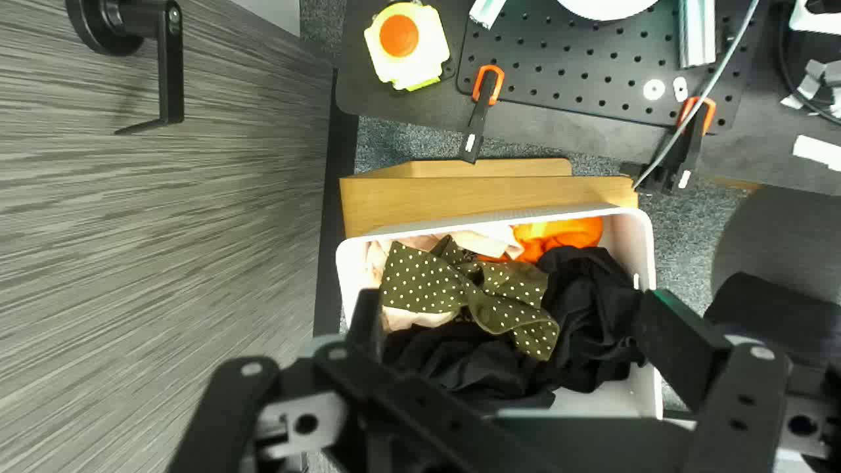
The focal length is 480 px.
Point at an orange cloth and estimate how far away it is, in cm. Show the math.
Location: (544, 235)
Opposite edges: (521, 244), (600, 236)
Apparent size = √((600 - 521)² + (244 - 236)²) = 79 px
Actual size ≈ 10.9 cm
Distance = focal length × actual size / apparent size = 480 × 10.9 / 79 = 66.2 cm
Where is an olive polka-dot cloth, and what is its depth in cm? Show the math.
Location: (436, 283)
Opposite edges: (386, 260), (552, 318)
Apparent size = √((552 - 386)² + (318 - 260)²) = 176 px
Actual size ≈ 22.2 cm
Distance = focal length × actual size / apparent size = 480 × 22.2 / 176 = 60.5 cm
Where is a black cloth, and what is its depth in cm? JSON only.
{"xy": [471, 362], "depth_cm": 62.5}
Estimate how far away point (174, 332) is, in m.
0.678
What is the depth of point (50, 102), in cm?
43.8
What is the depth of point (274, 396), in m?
0.104
